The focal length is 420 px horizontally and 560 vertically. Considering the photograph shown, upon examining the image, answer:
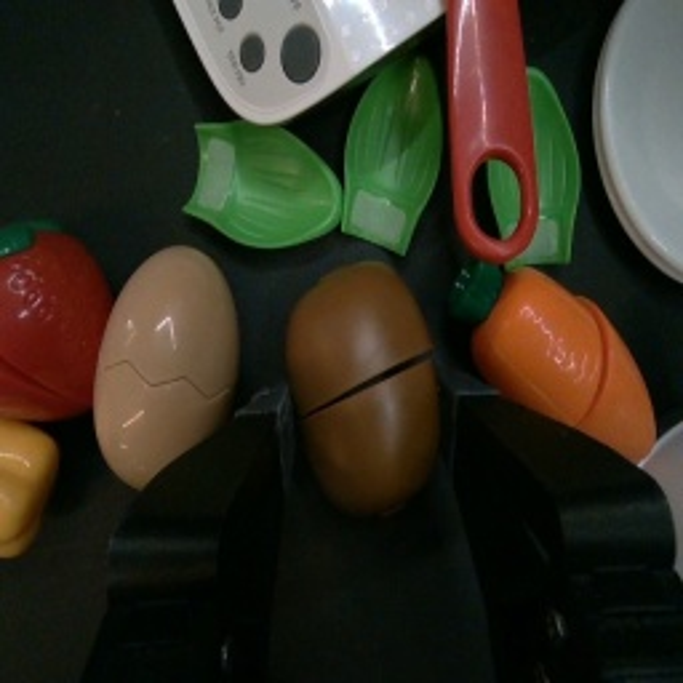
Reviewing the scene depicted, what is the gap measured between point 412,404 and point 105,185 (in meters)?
0.13

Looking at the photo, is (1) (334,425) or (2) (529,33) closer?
(1) (334,425)

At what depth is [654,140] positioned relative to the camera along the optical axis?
0.518 ft

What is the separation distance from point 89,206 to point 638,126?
0.21 m

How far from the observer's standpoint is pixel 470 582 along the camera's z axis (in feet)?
0.51

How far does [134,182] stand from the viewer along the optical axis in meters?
0.16

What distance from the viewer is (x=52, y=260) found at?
0.13 m

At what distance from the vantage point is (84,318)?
0.430ft

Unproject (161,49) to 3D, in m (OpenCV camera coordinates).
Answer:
(-0.070, -0.086, 0.162)

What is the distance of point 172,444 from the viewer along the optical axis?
12.5 cm

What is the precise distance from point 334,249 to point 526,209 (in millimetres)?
68

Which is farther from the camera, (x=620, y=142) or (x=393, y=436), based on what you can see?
(x=620, y=142)

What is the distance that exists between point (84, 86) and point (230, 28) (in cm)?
6.9

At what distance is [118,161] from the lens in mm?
160

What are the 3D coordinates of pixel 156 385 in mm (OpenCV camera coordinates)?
(-54, 9, 122)

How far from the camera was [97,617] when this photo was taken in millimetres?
153

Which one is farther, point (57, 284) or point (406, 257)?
point (406, 257)

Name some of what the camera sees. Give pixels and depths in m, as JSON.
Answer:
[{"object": "white plate", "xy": [649, 137], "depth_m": 0.157}, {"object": "red knife handle", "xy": [489, 121], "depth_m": 0.124}, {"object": "orange carrot", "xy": [556, 361], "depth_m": 0.133}, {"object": "cracked tan egg", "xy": [166, 361], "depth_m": 0.123}, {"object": "kiwi", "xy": [364, 388], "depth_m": 0.121}, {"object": "red tomato", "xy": [33, 318], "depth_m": 0.122}]
